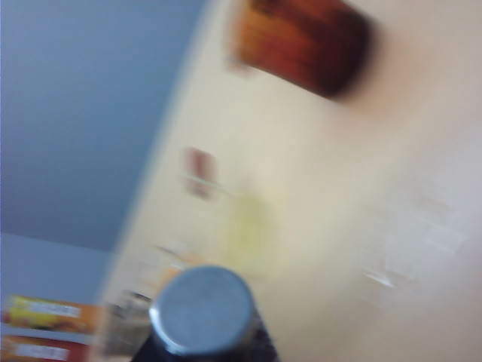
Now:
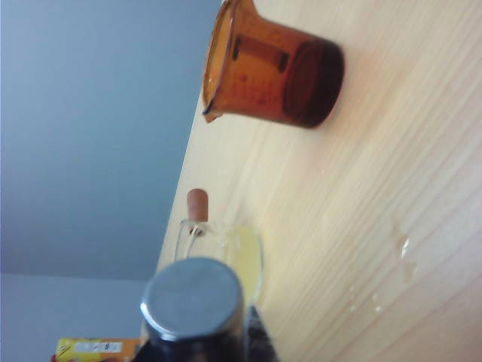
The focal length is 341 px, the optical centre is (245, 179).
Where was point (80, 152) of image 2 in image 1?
[43, 104]
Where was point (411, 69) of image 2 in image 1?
[457, 58]
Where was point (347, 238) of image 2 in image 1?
[365, 207]
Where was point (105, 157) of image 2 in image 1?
[70, 113]
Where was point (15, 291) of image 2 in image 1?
out of view
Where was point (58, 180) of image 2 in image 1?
[15, 129]
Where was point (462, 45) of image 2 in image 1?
out of view
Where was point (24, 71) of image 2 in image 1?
out of view
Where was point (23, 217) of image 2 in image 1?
out of view
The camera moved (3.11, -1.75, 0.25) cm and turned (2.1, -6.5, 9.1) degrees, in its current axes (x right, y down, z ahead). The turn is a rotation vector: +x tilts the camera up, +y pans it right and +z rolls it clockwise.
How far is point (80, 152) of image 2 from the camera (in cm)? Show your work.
In image 1: (43, 104)
Lens distortion: small
Without the rotation = (43, 104) rotated by (-2.1, 6.5, -9.1) degrees = (85, 149)
Disparity in x = 85 - 80 = 5 px, too small to triangulate
Depth ≈ 171.6 cm
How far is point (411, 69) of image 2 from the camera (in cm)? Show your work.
In image 1: (457, 58)
Lens distortion: small
Without the rotation = (457, 58) rotated by (-2.1, 6.5, -9.1) degrees = (488, 26)
Disparity in x = 488 - 411 = 77 px
Pixels from centre = 488 - 245 = 243 px
Depth = (focal length * move right - pixels from centre * move ahead) / disparity = (341 * 3.11 - 243 * 0.25) / 77 = (1060.51 - 60.75) / 77 = 999.76 / 77 = 13.0 cm
